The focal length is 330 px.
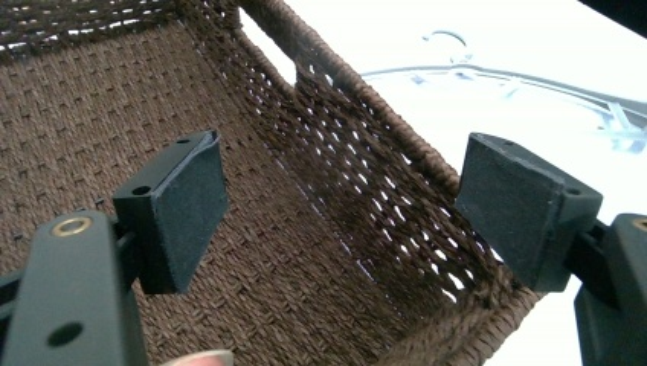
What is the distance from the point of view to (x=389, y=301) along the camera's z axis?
21.5 centimetres

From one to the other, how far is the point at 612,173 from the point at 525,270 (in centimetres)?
32.3

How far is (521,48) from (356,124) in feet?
1.214

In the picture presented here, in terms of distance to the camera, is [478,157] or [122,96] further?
[122,96]

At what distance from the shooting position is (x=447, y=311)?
0.152 metres

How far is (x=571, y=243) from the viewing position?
0.249ft

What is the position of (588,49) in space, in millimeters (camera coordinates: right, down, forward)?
(352, -178, 438)

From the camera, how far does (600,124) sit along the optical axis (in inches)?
13.85

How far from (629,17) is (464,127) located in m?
0.408

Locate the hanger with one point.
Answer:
[534,84]

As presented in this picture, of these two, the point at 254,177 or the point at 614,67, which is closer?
the point at 254,177

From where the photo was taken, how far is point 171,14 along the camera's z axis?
0.333 metres

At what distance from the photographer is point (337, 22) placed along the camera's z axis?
384 millimetres

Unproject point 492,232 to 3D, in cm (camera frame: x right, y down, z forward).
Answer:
(4.8, 1.4, 9.4)

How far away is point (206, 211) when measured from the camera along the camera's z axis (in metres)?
0.094

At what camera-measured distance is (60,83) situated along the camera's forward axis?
0.905ft

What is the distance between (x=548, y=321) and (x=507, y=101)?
225mm

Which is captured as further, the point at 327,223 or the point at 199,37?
the point at 199,37
